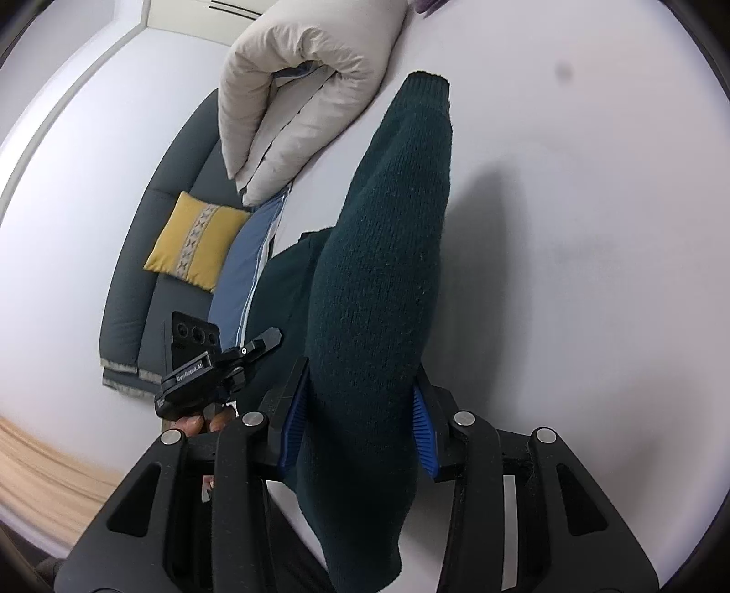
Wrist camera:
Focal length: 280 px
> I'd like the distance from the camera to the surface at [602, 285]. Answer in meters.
The depth is 0.126 m.
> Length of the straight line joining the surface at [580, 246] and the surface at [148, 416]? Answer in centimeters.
192.8 cm
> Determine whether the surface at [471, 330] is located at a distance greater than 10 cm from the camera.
Yes
